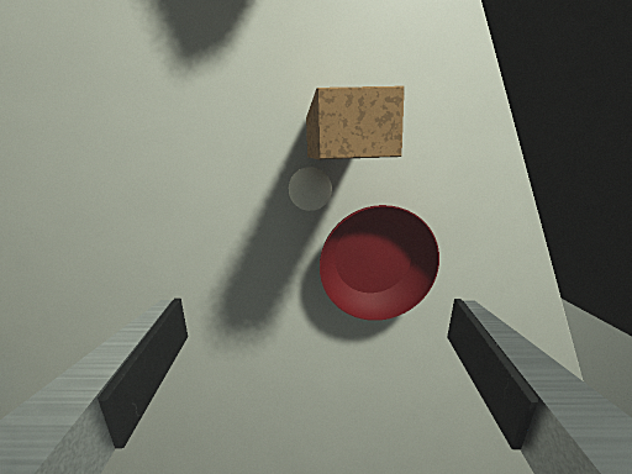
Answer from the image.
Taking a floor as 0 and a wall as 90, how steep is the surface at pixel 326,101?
Approx. 0 degrees.
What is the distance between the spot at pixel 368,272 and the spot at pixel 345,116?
Approx. 198mm.
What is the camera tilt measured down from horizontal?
Approx. 75 degrees.
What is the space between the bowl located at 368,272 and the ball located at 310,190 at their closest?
Approx. 21mm.
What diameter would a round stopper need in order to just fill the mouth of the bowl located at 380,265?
Approx. 114mm.
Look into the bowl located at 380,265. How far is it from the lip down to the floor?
Approx. 26mm.
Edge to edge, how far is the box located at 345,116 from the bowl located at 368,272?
Approx. 46mm.
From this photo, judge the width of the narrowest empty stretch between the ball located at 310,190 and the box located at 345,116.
Approx. 9mm.
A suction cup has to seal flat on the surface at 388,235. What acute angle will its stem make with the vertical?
Approx. 0 degrees.
